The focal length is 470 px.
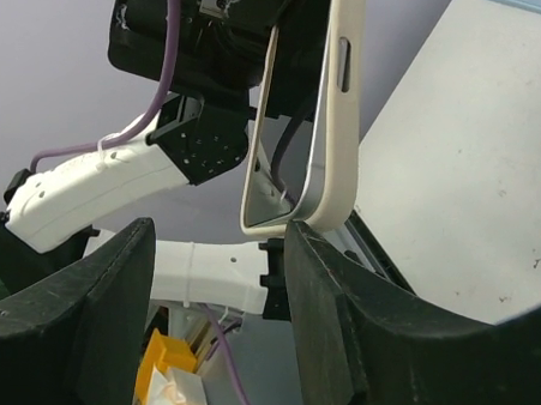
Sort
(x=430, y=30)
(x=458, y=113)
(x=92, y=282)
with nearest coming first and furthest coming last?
(x=92, y=282) → (x=458, y=113) → (x=430, y=30)

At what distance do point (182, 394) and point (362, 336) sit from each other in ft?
2.855

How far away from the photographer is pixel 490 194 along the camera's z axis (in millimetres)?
489

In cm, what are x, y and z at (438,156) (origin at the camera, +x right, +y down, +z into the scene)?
(19.9, -5.6, 57.8)

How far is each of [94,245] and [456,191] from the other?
39.5 centimetres

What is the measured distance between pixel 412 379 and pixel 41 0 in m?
0.695

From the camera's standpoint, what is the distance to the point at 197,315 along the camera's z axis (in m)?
1.089

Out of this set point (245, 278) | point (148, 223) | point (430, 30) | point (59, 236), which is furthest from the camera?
point (430, 30)

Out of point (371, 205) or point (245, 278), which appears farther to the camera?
point (371, 205)

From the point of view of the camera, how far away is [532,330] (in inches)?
1.51

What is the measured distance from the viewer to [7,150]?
0.685 m

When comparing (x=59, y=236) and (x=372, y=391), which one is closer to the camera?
(x=372, y=391)

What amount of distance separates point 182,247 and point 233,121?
0.205 m

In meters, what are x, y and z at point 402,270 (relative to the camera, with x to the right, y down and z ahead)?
(0.151, 0.077, 0.564)

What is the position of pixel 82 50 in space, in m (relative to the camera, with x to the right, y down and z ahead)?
(-0.268, -0.216, 0.637)

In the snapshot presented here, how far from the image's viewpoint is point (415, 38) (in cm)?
73.6

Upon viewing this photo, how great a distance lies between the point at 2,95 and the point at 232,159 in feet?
1.530

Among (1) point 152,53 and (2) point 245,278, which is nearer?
(1) point 152,53

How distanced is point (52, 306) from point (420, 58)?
69.8 cm

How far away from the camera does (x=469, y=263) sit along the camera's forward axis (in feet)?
1.585

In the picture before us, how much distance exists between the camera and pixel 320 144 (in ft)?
0.497

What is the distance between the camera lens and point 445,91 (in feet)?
1.992

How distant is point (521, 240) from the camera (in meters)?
0.441
